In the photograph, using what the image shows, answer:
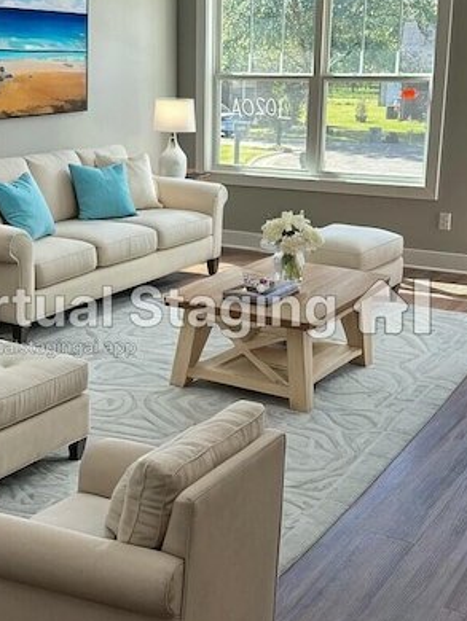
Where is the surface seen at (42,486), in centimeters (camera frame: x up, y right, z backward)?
(-67, -72, -389)

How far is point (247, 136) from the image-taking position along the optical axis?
862 centimetres

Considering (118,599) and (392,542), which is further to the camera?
(392,542)

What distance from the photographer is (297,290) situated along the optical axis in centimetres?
517

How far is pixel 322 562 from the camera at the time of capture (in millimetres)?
3436

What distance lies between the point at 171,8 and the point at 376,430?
16.5 feet

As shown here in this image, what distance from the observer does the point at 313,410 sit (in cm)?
485

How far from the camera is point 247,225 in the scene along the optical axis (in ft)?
28.3

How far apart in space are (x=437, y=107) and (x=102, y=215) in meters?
2.68

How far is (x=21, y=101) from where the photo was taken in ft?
22.3

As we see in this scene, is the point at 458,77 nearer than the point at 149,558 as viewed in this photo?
No

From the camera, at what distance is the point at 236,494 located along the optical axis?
2451mm

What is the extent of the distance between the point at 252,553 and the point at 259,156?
630 cm

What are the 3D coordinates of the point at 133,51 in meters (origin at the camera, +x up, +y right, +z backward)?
(2.01, -0.78, -8.03)

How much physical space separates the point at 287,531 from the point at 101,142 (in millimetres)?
4755

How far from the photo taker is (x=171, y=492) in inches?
90.4

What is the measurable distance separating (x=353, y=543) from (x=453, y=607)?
0.48 meters

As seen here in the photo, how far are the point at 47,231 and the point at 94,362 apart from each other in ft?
3.63

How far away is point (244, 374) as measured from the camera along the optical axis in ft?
16.6

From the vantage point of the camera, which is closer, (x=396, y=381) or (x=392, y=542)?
(x=392, y=542)

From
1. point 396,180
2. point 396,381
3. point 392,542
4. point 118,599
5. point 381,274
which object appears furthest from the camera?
point 396,180

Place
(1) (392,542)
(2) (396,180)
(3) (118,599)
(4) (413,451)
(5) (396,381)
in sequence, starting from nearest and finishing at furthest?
(3) (118,599) < (1) (392,542) < (4) (413,451) < (5) (396,381) < (2) (396,180)

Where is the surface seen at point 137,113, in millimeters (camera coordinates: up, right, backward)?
(1562, -761, -8206)
